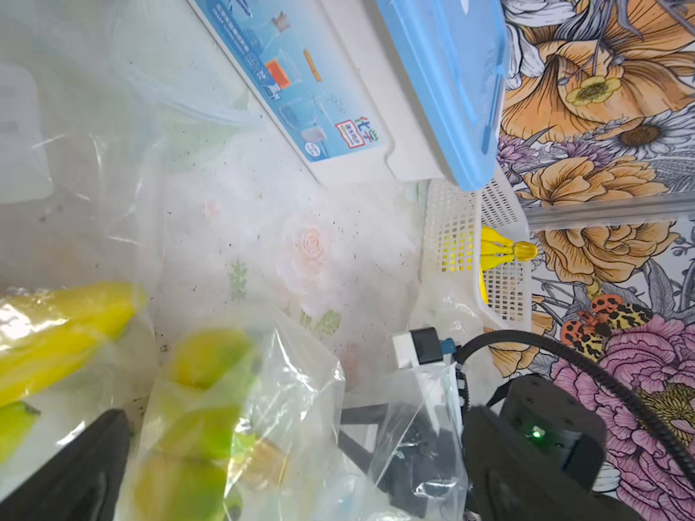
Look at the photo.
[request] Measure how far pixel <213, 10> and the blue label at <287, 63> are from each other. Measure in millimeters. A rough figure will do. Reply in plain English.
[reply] Close to 75 mm.
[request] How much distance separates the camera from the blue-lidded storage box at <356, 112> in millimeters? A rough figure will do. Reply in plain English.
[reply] Roughly 299 mm from the viewpoint.
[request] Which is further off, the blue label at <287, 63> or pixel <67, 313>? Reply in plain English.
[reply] The blue label at <287, 63> is farther.
